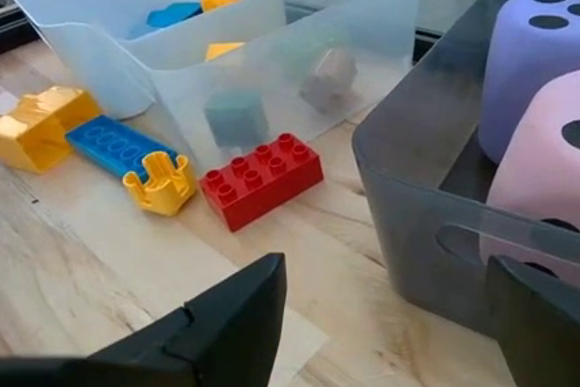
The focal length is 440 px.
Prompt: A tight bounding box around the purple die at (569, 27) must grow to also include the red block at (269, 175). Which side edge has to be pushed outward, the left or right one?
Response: Left

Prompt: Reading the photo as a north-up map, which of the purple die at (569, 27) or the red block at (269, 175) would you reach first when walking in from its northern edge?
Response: The purple die

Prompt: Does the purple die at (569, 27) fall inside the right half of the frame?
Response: Yes

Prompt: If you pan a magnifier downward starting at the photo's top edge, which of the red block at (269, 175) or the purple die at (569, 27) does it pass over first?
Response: The purple die

